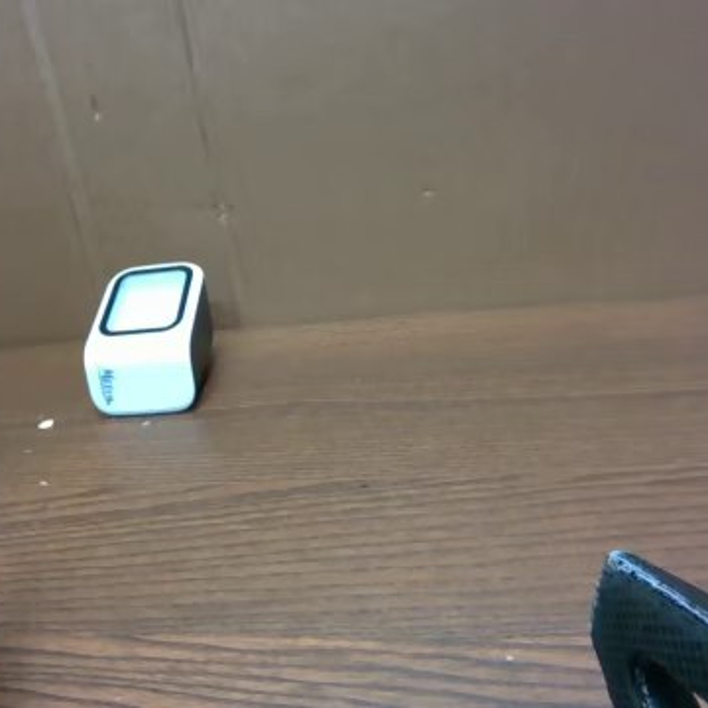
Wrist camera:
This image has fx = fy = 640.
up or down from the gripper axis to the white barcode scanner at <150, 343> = Down
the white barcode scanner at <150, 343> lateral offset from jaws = Left 10.5 centimeters
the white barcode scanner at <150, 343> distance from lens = 50.1 centimeters
